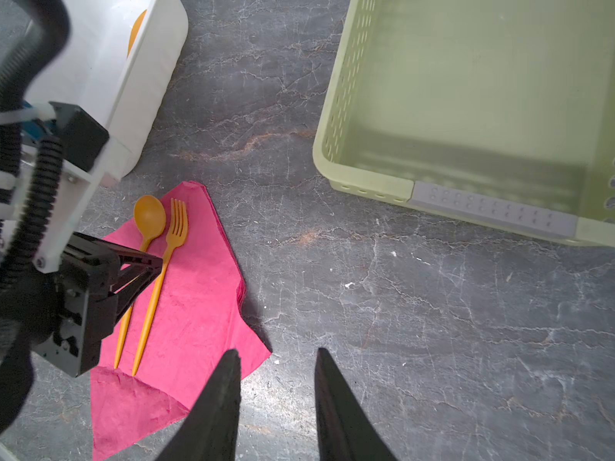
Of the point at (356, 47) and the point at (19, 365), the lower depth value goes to the point at (19, 365).
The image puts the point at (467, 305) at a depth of 9.1 inches.
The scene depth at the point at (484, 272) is 9.1 inches.
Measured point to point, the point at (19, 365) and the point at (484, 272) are 11.5 inches apart.
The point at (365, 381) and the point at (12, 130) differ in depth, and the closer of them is the point at (12, 130).
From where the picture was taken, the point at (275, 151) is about 10.4 inches away.
